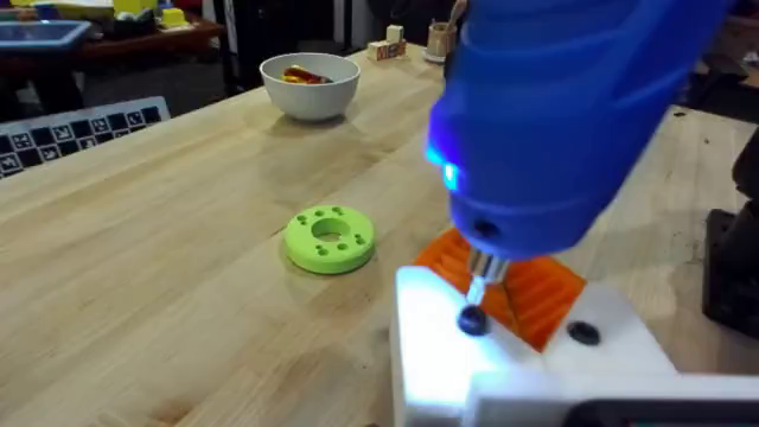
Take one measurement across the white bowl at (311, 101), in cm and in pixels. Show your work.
True size ≈ 13.2 cm
Opposite edges: (265, 87), (356, 87)
Apparent size = 356 - 265 = 91 px
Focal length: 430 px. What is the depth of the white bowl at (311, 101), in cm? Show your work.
Distance = focal length · true size / apparent size = 430 · 13.2 / 91 = 62.4 cm
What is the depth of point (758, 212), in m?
0.378
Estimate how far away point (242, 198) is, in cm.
49.6
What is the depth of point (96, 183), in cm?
50.5
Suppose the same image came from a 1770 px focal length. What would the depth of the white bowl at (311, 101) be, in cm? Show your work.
Distance = focal length · true size / apparent size = 1770 · 13.2 / 91 = 256.7 cm
